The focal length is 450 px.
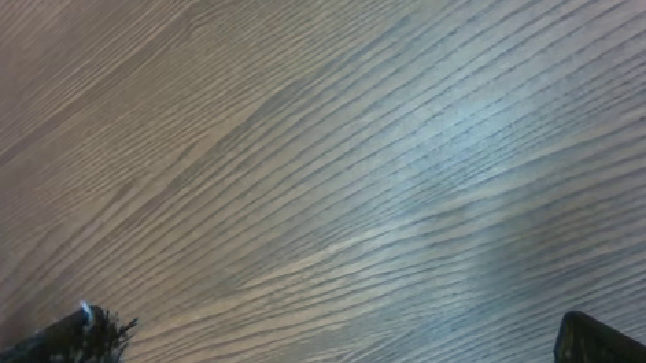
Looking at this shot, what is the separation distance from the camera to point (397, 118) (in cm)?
29.9

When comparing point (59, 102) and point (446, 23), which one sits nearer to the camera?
point (446, 23)

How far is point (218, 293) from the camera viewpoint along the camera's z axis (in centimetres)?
35.5

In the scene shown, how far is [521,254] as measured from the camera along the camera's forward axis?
272 mm

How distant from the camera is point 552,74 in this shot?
263mm

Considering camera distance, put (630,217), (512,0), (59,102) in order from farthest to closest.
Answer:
(59,102), (512,0), (630,217)

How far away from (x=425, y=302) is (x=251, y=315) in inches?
5.27

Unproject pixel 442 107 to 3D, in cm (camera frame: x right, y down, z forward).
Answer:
(7.9, -4.9, 28.8)

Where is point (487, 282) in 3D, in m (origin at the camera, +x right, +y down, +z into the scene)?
(0.105, 0.064, 0.280)

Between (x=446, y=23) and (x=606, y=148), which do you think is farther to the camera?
(x=446, y=23)

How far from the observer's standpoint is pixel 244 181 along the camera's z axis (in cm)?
34.4

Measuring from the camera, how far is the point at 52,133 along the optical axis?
1.374 feet

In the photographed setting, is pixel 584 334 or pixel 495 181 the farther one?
pixel 495 181

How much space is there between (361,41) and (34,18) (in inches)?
12.88

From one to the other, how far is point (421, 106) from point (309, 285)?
150mm

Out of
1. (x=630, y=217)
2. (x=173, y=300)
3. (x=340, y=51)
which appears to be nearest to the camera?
(x=630, y=217)

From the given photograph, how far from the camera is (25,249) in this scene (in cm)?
43.4

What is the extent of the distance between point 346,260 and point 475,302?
0.090 m

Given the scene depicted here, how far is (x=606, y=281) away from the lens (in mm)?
255

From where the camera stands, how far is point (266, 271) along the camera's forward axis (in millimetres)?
339

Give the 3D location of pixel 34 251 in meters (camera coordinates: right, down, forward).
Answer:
(-0.271, 0.066, 0.430)

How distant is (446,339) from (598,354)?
0.743 ft

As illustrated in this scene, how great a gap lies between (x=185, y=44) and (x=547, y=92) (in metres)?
0.273
